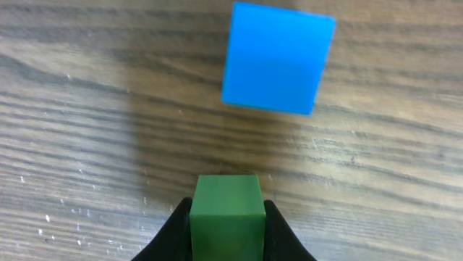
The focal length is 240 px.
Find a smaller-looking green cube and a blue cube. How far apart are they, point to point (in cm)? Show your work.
Smaller-looking green cube: at (227, 213), depth ≈ 7.8 cm
Blue cube: at (280, 37), depth ≈ 6.0 cm
Gap across the image ≈ 5.2 cm
Depth gap = 7.8 - 6.0 = 1.8 cm
Total distance = √(gap across the image² + depth gap²) = √(5.2² + 1.8²) = 5.5 cm
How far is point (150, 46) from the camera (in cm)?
8.8
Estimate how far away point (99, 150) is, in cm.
10.4
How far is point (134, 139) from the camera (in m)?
0.101
